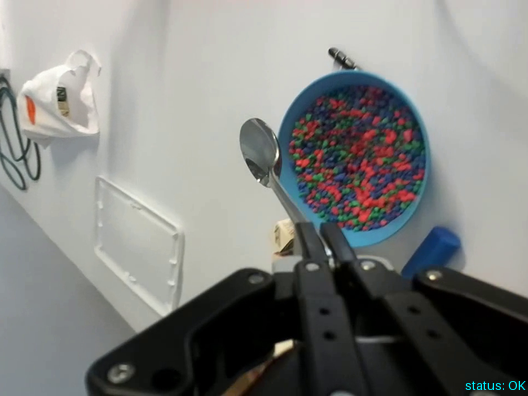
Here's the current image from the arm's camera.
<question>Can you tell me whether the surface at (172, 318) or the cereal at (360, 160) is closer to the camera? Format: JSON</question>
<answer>{"result": "surface at (172, 318)"}</answer>
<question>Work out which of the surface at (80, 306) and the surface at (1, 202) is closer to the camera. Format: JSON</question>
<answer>{"result": "surface at (80, 306)"}</answer>
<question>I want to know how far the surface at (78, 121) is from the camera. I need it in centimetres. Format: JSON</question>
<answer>{"result_cm": 93.7}</answer>
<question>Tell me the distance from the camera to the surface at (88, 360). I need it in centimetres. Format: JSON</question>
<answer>{"result_cm": 84.9}</answer>
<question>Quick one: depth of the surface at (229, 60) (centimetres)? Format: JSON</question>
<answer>{"result_cm": 59.6}</answer>
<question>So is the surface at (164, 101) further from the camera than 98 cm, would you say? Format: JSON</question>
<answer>{"result": false}</answer>
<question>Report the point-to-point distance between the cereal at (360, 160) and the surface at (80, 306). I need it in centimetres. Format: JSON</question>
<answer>{"result_cm": 85.9}</answer>
